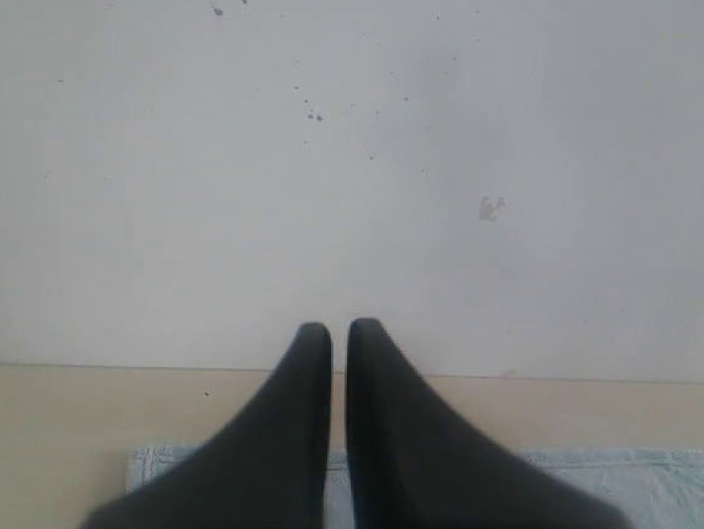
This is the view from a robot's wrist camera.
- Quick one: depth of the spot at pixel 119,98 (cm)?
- approx. 58.9 centimetres
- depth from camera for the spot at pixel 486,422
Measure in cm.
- approx. 72.5 centimetres
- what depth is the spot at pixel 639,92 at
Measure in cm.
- approx. 66.2 centimetres
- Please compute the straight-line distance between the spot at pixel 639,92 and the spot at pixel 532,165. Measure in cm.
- approx. 13.3 centimetres
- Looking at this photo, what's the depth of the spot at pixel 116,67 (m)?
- approx. 0.576 metres
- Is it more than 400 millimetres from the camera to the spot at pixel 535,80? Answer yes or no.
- yes
